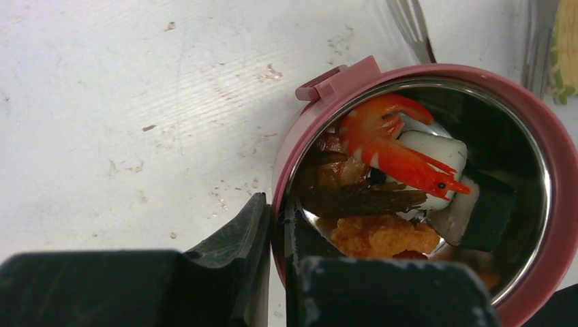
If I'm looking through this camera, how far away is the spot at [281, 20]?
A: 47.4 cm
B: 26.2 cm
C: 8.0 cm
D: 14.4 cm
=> B: 26.2 cm
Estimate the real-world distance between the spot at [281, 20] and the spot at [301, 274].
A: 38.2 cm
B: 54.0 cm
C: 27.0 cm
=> C: 27.0 cm
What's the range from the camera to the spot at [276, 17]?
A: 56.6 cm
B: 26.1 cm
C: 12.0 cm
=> B: 26.1 cm
